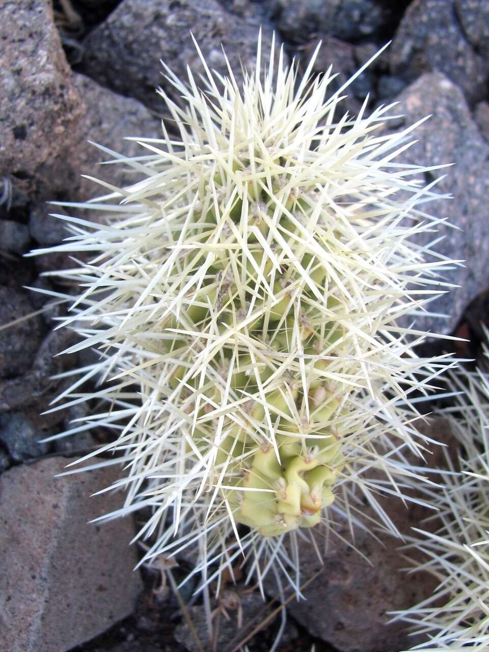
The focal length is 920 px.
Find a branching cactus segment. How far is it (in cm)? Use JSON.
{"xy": [257, 309], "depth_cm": 15.7}
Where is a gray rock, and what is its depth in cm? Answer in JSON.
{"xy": [87, 161], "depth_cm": 21.0}
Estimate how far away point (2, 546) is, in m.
0.19
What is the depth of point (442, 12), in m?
0.24
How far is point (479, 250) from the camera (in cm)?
22.6
